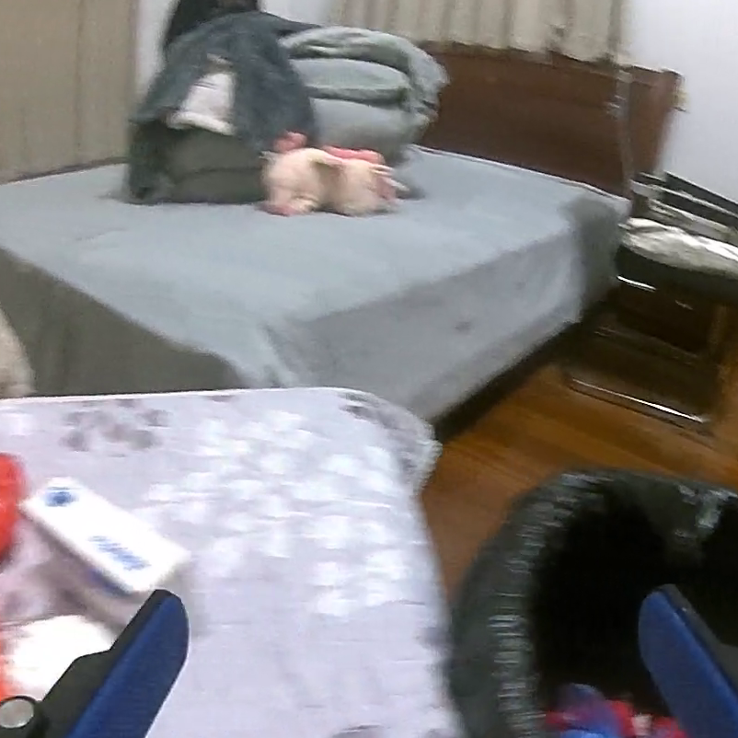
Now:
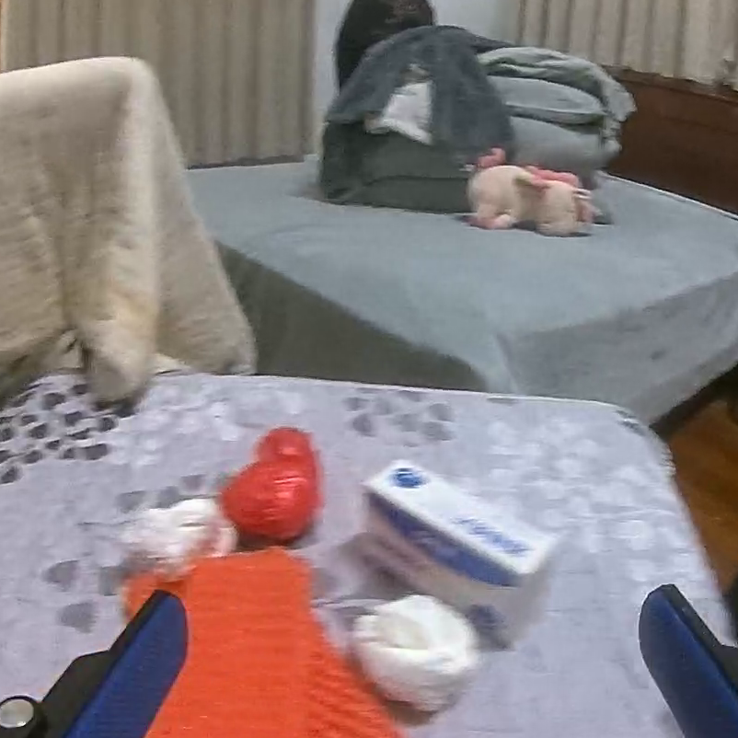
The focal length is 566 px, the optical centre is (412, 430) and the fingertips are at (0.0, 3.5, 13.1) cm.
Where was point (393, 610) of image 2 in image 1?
[33, 632]
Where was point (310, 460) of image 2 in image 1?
[11, 483]
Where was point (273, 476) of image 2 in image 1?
out of view
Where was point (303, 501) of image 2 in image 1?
[0, 525]
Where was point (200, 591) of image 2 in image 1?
out of view
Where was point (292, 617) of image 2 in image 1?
out of view
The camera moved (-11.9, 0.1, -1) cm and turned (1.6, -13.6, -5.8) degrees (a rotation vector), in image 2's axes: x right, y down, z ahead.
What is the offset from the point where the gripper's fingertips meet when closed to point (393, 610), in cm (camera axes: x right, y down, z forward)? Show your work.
Match in image 1: (33, 632)
Lens distortion: too large to triangulate
Estimated depth: about 24.7 cm
Right of the camera: about -0.9 cm
Down from the camera: about 8.1 cm
From the fingertips = (right, down, depth) - fingertips = (-0.9, 8.1, 24.7) - (0.0, 3.5, 13.1) = (-0.9, 4.6, 11.6) cm
Between the fingers? no
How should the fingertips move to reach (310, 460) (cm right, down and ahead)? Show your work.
Match in image 1: (11, 483)
Lens distortion: too large to triangulate
Estimated depth: about 34.8 cm
Right of the camera = (x - centre x) * depth / focal length = (310 - 412) * 34.8 / 566 = -6.3 cm
Down from the camera = (y - centre y) * depth / focal length = (460 - 430) * 34.8 / 566 = 1.8 cm
From the fingertips = (right, down, depth) - fingertips = (-6.3, 1.8, 34.8) - (0.0, 3.5, 13.1) = (-6.3, -1.7, 21.7) cm
Between the fingers? no
